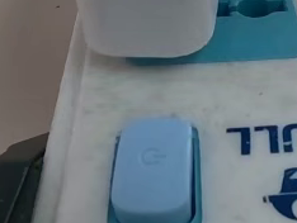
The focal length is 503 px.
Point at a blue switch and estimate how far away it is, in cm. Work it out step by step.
Pixel: (152, 176)
Edge pixels: (112, 175), (196, 177)
Size in the image = √((196 − 112)² + (177 − 175)²) = 84 px
Physical size ≈ 1.1 cm
Distance = focal length × physical size ÷ size in the image = 503 × 1.1 ÷ 84 = 6.6 cm
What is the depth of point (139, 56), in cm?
8.5
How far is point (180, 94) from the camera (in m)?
0.083
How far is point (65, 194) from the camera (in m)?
0.070
